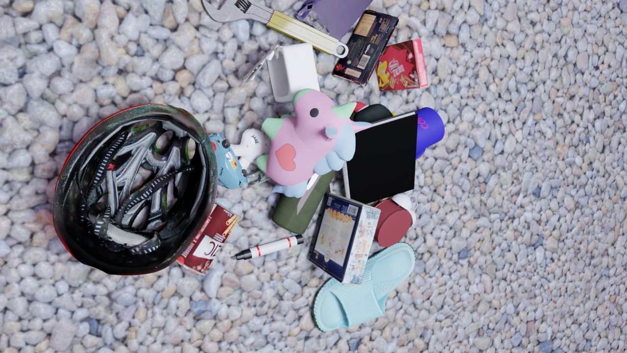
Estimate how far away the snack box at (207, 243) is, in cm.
79.6
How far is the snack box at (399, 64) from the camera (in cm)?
87.8
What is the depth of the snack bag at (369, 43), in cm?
88.2
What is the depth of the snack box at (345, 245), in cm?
85.0
